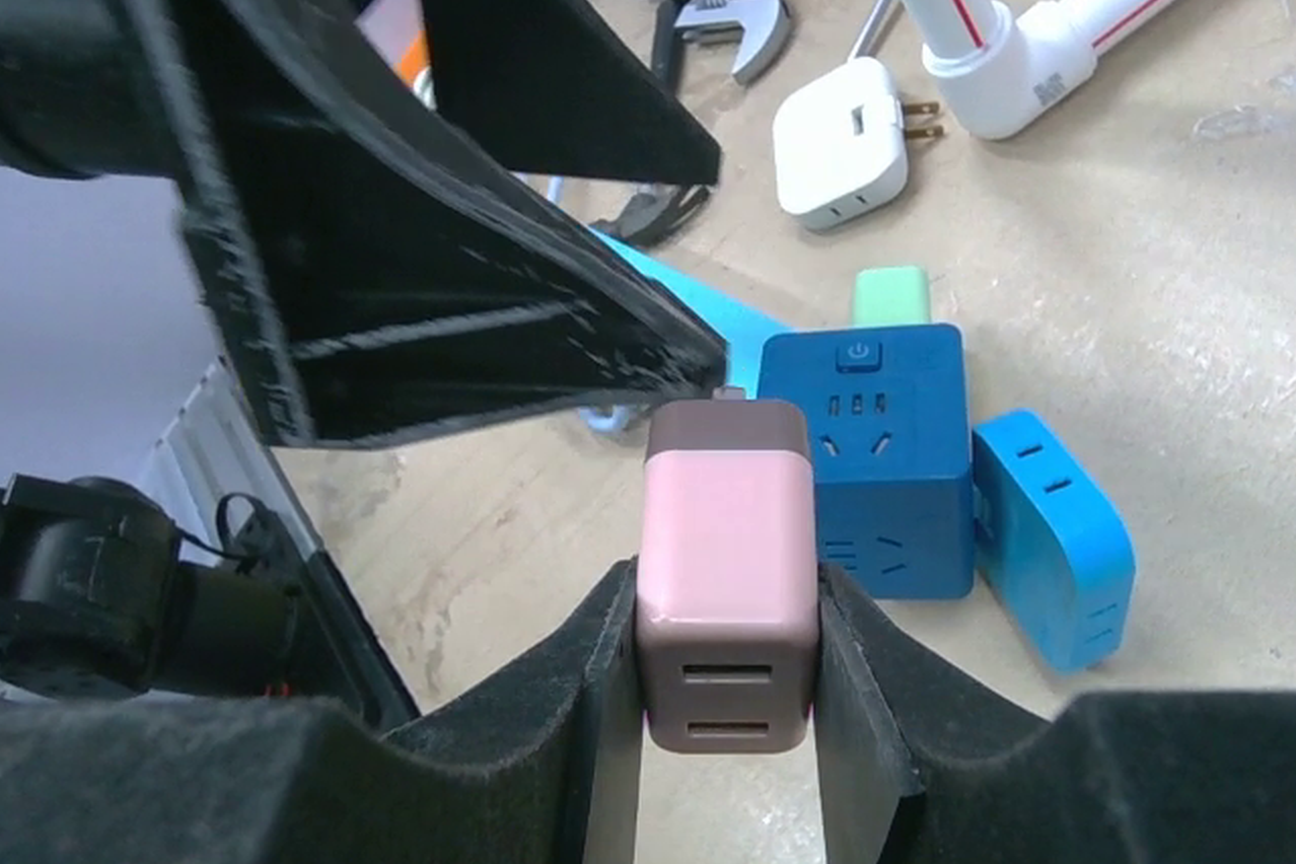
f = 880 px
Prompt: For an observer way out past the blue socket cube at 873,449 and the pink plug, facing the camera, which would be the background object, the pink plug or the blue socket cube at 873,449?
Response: the pink plug

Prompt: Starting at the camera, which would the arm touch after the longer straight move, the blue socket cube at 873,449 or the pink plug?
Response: the blue socket cube

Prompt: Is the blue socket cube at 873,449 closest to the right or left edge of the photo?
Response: right

